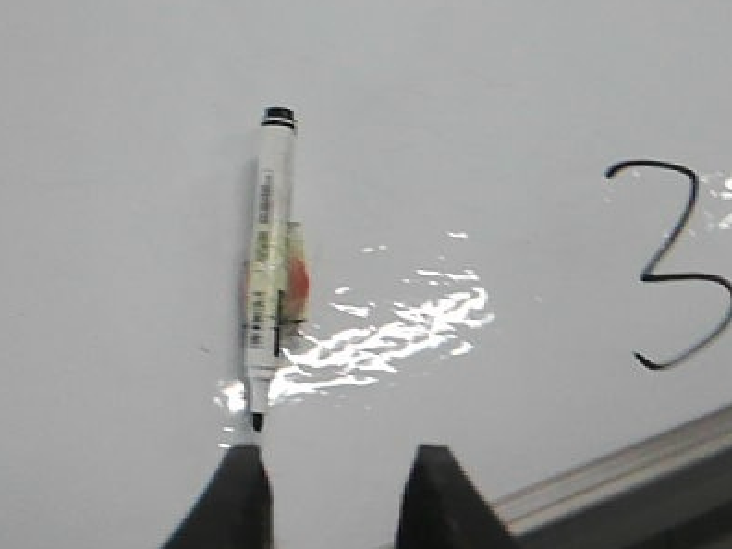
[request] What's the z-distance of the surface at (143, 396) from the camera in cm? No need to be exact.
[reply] 38 centimetres.
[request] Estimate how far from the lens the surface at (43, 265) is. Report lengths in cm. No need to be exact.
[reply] 38 centimetres.
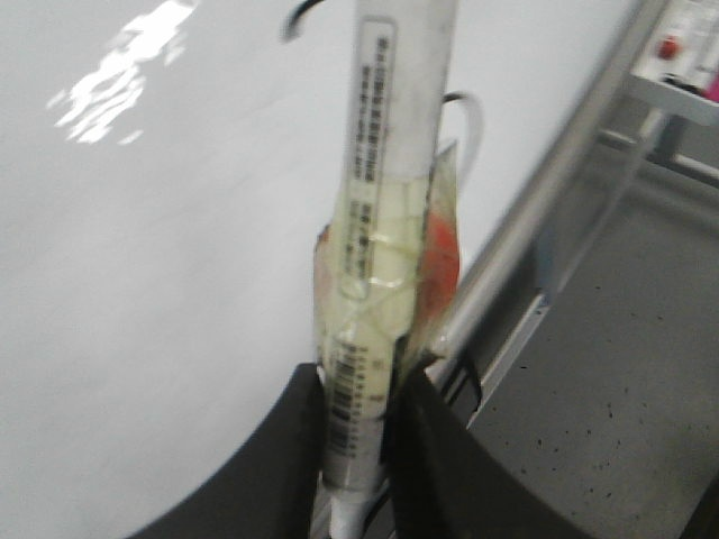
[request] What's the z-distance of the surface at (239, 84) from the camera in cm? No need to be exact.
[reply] 19 centimetres.
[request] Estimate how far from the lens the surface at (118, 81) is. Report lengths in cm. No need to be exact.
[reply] 17 centimetres.
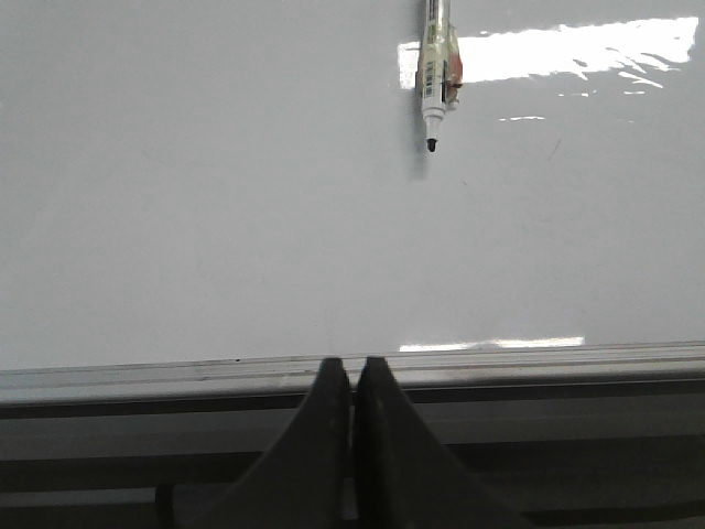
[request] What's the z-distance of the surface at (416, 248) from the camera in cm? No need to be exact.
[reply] 33 centimetres.
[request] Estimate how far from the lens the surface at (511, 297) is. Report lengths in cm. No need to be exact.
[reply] 33 centimetres.
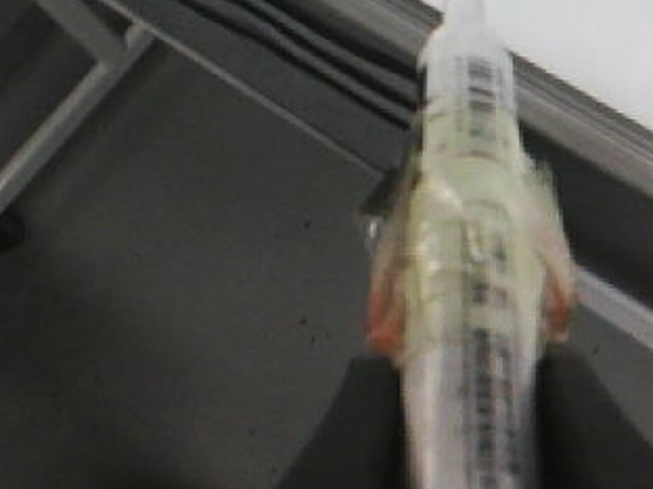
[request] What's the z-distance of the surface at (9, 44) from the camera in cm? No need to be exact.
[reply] 125 centimetres.
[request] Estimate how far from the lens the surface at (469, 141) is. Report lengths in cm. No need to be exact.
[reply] 13 centimetres.
